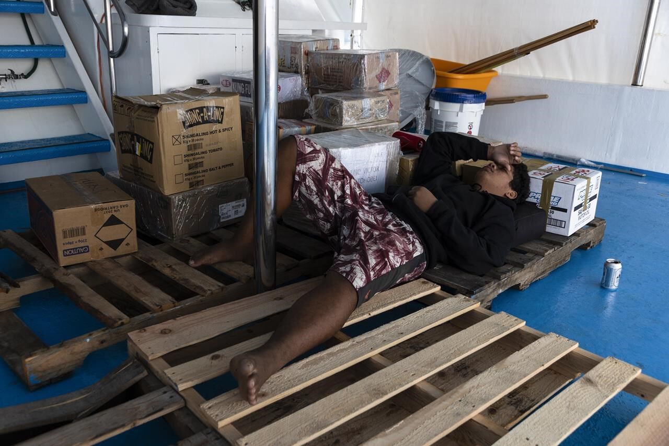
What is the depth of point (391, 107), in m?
3.88
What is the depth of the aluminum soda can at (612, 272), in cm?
275.2
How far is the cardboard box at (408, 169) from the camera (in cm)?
311.5
